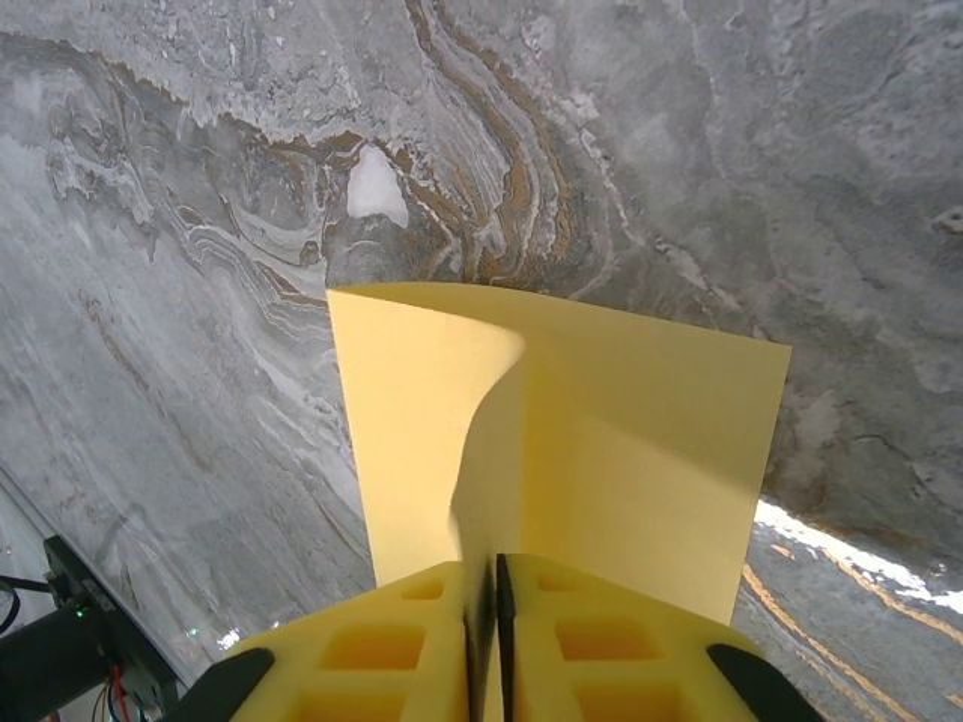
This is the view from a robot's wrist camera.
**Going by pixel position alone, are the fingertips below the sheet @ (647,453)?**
yes

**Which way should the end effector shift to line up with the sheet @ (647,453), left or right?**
right

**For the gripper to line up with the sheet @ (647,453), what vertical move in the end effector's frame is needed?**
1.0 cm up

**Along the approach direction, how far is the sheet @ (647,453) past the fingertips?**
2.2 cm

